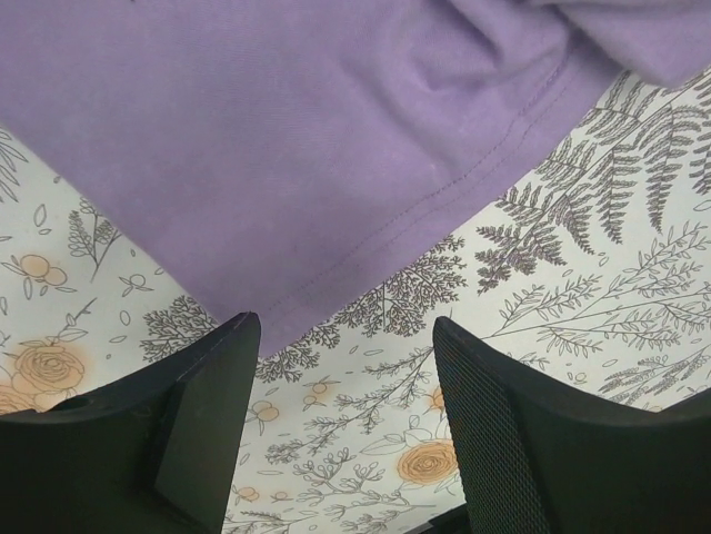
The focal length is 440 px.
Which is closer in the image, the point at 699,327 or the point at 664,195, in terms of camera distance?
the point at 664,195

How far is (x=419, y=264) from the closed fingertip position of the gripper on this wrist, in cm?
5.1

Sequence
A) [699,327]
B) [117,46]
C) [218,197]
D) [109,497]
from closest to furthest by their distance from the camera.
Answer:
[109,497] → [117,46] → [218,197] → [699,327]

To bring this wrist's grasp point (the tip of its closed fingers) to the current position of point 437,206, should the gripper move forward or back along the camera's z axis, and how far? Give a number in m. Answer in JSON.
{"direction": "forward", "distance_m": 0.021}

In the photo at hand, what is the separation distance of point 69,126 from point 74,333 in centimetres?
8.7

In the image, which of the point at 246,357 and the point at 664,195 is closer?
the point at 246,357

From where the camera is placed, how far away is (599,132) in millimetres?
163

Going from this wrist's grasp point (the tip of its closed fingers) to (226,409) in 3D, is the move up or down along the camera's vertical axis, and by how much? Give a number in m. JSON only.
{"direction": "down", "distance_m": 0.018}

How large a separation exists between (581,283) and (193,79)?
0.593ft

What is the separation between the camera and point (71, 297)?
0.172m

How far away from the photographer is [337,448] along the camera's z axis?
0.238 meters

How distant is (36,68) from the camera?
5.15 inches

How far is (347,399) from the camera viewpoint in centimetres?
21.9

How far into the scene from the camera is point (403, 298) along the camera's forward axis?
191 mm

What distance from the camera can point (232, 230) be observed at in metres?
0.166

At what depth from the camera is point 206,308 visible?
182 mm

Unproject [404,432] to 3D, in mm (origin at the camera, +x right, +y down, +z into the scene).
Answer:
(32, 88, 238)

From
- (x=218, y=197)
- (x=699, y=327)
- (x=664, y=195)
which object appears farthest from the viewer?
(x=699, y=327)

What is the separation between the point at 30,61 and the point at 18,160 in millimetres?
33

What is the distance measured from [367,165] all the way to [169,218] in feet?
0.247

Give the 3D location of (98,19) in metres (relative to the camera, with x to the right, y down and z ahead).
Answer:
(-0.073, -0.074, 0.126)

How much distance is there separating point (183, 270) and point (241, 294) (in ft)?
0.081

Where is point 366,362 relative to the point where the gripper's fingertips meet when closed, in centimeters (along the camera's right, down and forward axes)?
(1.1, 2.5, 5.8)

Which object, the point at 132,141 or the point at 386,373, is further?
the point at 386,373

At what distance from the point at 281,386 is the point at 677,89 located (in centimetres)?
20.2

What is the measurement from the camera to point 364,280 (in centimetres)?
18.4

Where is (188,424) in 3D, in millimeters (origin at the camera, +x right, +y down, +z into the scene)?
(-32, 31, 87)
